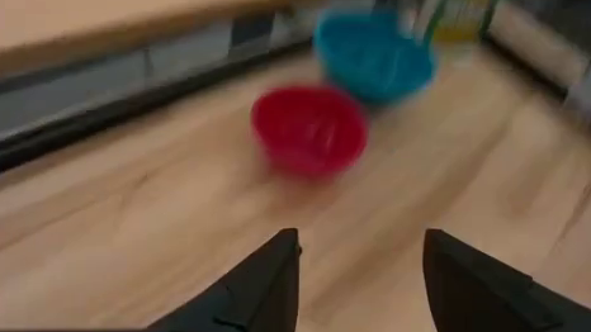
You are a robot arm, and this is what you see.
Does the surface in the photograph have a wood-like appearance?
Yes, it does.
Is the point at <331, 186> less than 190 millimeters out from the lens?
no
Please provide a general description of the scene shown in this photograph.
The blurry photograph shows a light wooden surface with a pinkish-red bowl and a blue bowl standing close together towards the top. Two dark gripper fingers extend into view from the bottom edge. An indistinct yellow and green item is partly visible near the top right.
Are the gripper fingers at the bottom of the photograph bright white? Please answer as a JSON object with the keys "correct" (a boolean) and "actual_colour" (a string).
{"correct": false, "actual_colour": "black"}
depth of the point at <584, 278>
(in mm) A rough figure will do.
about 422 millimeters
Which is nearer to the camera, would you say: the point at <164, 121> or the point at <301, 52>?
the point at <164, 121>
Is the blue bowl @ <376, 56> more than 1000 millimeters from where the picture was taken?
no
